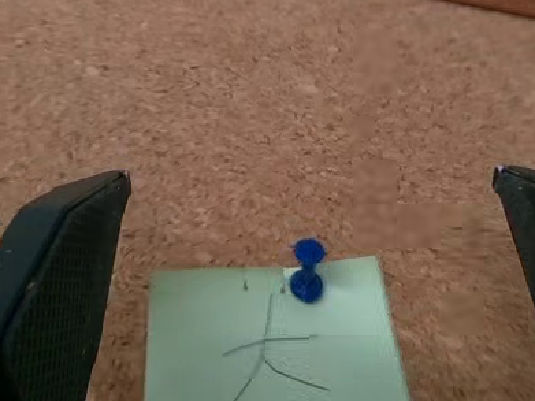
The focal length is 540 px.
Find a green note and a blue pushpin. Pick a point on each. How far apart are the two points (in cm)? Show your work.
Green note: pixel (279, 370), depth ≈ 10.3 cm
Blue pushpin: pixel (307, 268), depth ≈ 11.2 cm
Gap in the image plane ≈ 1.9 cm
Depth gap = 11.2 - 10.3 = 0.9 cm
Straight-line distance = √(gap in the image plane² + depth gap²) = √(1.9² + 0.9²) = 2.1 cm
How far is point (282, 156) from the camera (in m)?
0.140
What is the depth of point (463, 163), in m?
0.139
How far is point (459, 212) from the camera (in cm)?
12.9
